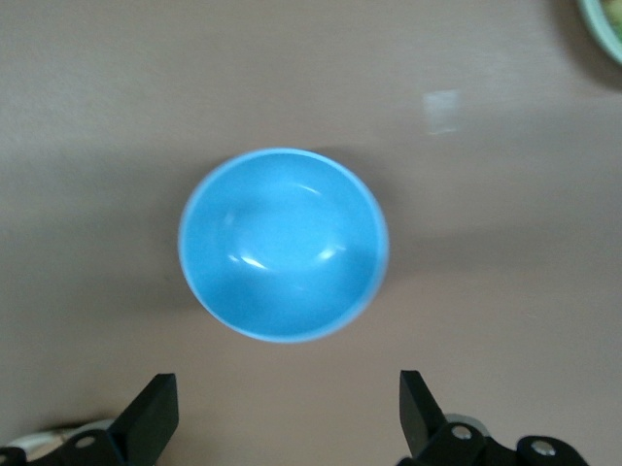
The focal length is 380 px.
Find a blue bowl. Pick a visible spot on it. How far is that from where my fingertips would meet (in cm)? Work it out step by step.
Where the fingertips would meet: pixel (290, 379), depth ≈ 16.4 cm
Blue bowl: pixel (284, 240), depth ≈ 28.7 cm
Forward = object depth − fingertip depth = 28.7 − 16.4 = 12.3 cm
Right of the fingertips ≈ -1.2 cm
Down from the fingertips ≈ -6.0 cm
Total distance = √(forward² + right² + down²) = √(12.3² + (-1.2)² + (-6.0)²) = 13.7 cm
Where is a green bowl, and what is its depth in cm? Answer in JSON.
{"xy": [597, 19], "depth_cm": 24.0}
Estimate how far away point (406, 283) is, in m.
0.319
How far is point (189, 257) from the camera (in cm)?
24.5
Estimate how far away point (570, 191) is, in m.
0.301
